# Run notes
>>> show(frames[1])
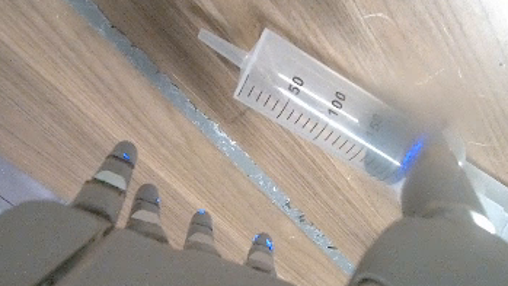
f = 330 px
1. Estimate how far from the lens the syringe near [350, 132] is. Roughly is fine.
22 centimetres.
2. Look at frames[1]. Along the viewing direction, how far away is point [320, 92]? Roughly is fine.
21 centimetres.
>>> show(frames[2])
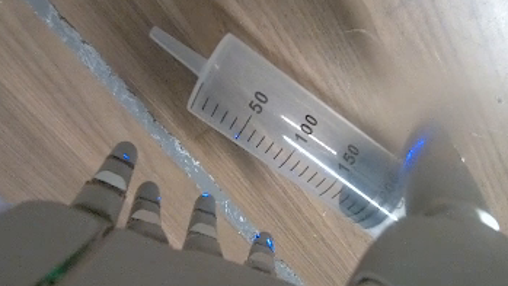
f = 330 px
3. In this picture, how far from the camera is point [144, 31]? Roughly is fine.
22 centimetres.
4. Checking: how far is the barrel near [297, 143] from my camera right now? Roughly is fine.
18 centimetres.
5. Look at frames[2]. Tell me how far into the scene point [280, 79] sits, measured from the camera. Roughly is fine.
18 centimetres.
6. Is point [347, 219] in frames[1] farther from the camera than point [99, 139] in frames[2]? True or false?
True.
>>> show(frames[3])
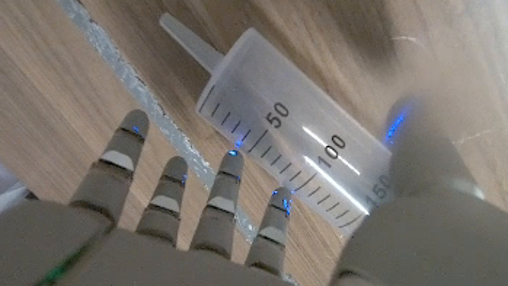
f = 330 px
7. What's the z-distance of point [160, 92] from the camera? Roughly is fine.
22 centimetres.
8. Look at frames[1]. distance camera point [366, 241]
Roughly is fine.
36 centimetres.
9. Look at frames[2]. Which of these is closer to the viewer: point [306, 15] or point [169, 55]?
Point [306, 15].
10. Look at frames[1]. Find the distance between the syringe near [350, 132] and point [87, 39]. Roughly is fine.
22 centimetres.
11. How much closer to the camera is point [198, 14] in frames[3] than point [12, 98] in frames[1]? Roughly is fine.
15 centimetres.
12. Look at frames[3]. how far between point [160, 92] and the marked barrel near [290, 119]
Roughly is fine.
11 centimetres.
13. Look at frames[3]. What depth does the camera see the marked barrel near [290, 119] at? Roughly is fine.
15 centimetres.
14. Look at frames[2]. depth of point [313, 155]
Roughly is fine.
18 centimetres.
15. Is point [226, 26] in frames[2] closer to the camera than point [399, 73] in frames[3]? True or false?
False.
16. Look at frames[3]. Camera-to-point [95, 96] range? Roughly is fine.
25 centimetres.
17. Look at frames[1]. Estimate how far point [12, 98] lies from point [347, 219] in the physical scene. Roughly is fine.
36 centimetres.
